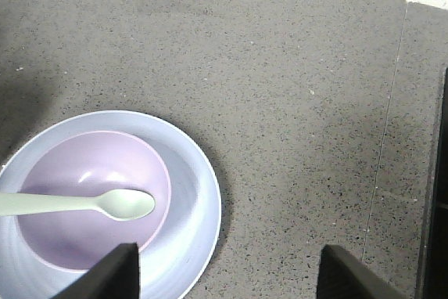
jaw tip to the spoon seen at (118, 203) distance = 28.5 cm.
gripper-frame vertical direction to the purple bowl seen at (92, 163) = Down.
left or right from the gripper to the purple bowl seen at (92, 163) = Left.
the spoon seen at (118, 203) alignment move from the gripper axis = Left 10.9 cm and down 9.3 cm.
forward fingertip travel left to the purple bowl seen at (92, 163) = 28.2 cm.
